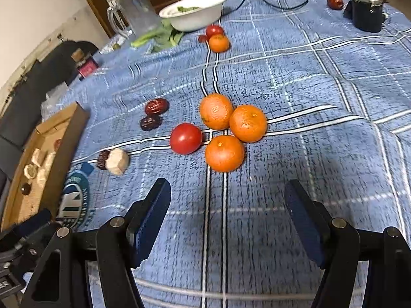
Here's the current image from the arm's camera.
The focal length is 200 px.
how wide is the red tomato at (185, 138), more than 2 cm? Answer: Yes.
